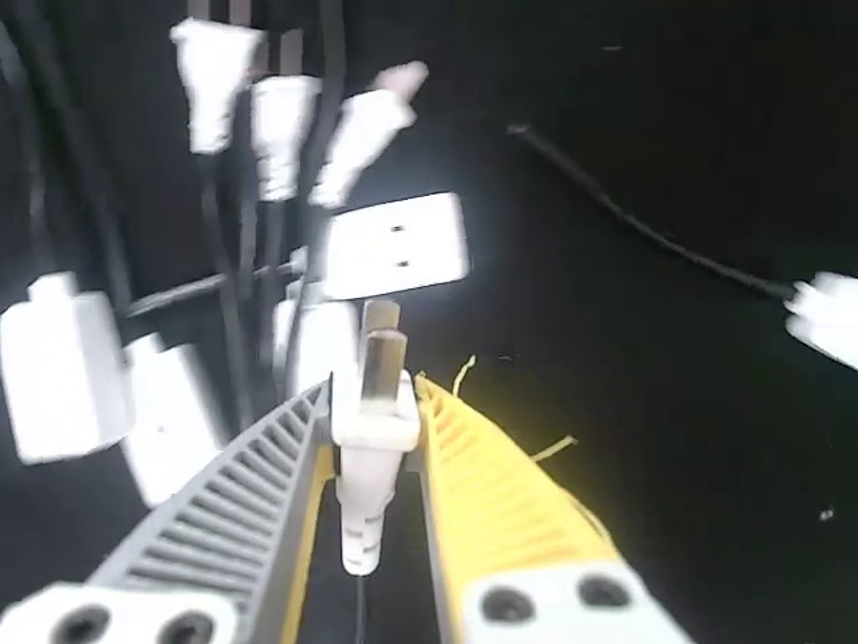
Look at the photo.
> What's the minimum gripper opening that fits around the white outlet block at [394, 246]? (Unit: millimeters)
31
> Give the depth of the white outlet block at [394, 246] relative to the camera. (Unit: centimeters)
21.2
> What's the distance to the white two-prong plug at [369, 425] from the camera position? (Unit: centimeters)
11.5
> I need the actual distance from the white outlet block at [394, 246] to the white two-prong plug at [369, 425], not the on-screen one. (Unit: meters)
0.107
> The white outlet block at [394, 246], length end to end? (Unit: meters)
0.052
